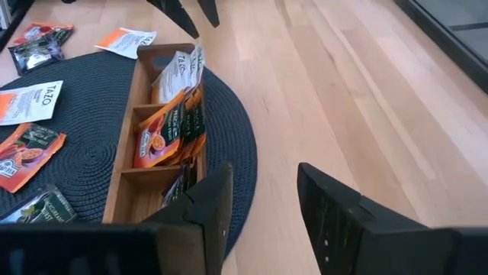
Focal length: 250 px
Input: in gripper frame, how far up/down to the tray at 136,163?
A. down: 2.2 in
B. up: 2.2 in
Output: A
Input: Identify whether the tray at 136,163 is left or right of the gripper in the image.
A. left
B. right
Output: A
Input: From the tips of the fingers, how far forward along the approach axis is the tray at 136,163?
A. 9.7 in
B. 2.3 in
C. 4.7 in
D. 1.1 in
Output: C
